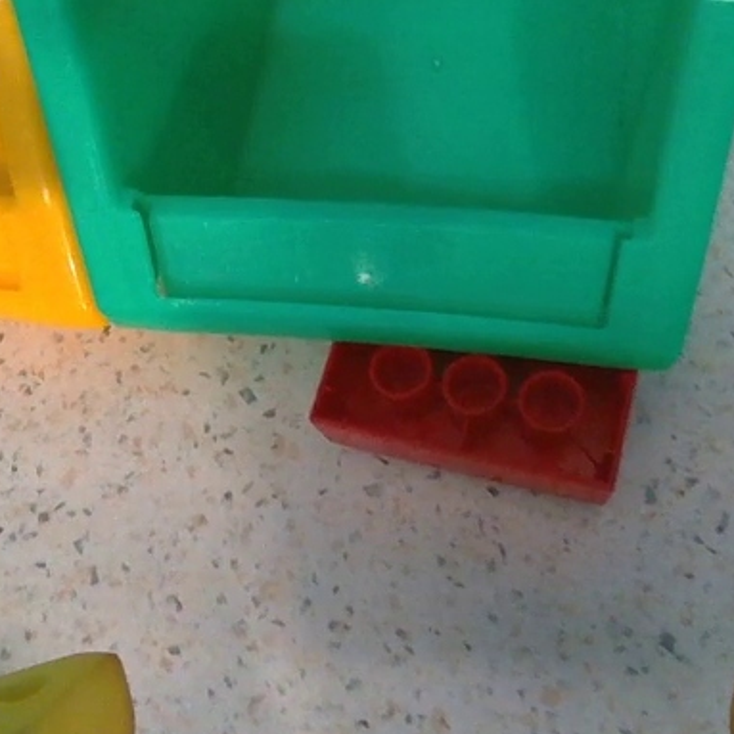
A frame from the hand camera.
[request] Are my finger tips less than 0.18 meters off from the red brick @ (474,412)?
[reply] yes
